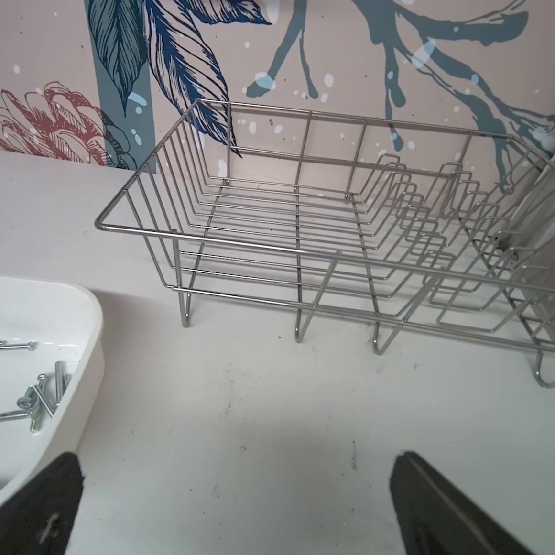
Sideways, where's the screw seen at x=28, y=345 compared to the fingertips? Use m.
0.188 left

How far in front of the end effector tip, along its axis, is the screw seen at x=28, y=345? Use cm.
17.2

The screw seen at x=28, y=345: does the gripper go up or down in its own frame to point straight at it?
down

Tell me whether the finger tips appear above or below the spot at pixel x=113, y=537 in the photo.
above

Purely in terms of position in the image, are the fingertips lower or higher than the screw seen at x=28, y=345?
lower

